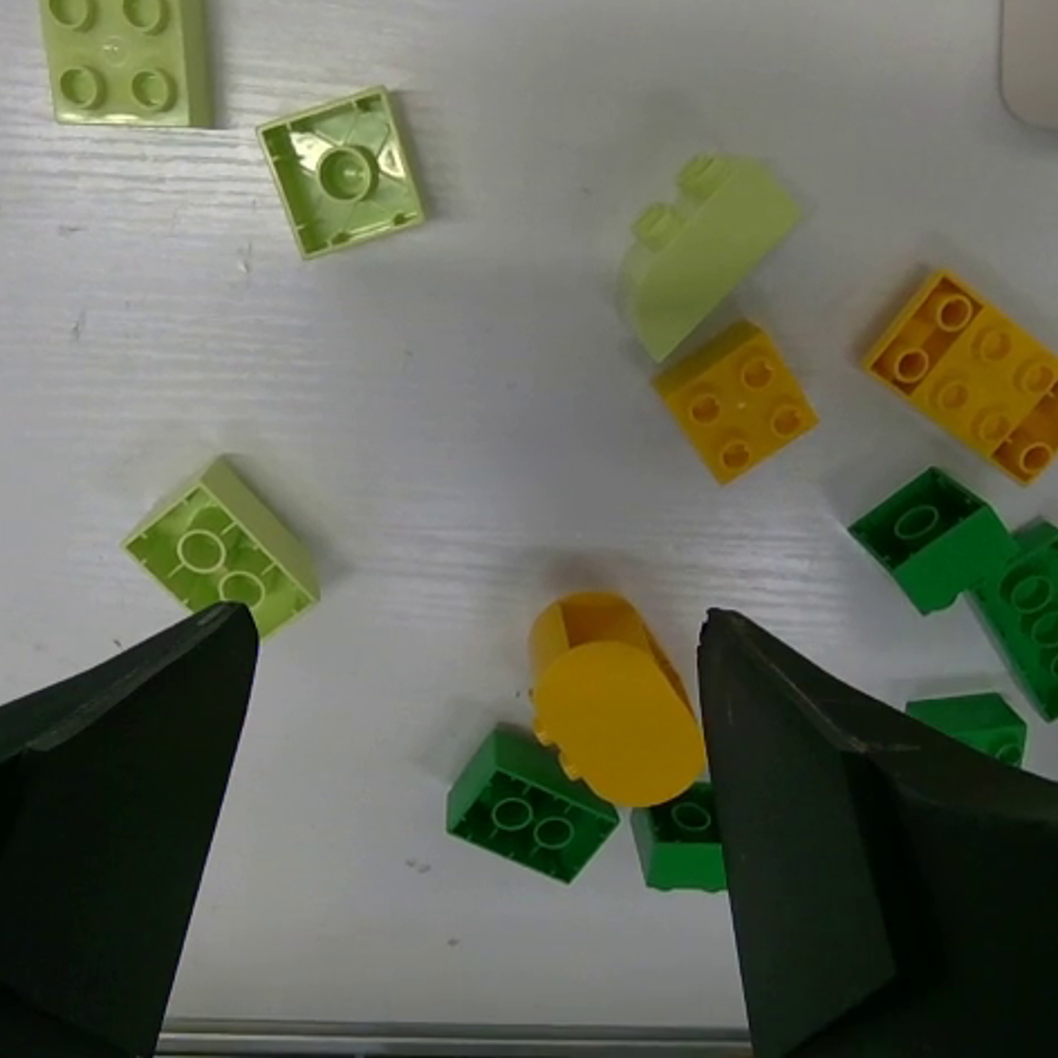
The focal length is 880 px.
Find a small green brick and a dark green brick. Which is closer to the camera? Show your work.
Small green brick: pixel (933, 532), depth ≈ 24.7 cm
Dark green brick: pixel (680, 843), depth ≈ 27.9 cm
Depths: 24.7 < 27.9
Answer: small green brick
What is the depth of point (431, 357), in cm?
24.6
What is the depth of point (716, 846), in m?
0.280
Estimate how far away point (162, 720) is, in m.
0.112
